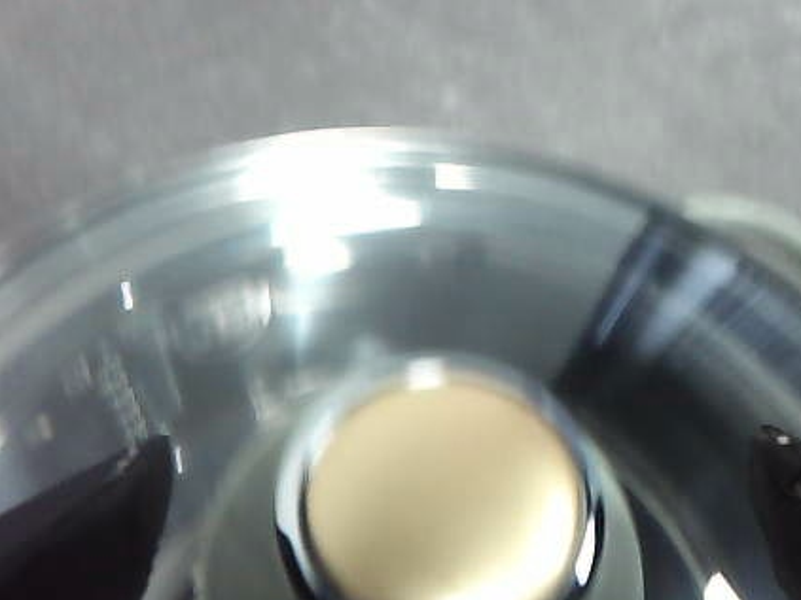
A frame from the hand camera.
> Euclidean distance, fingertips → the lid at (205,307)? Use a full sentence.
From the fingertips, the distance to the lid at (205,307) comes to 10.8 centimetres.
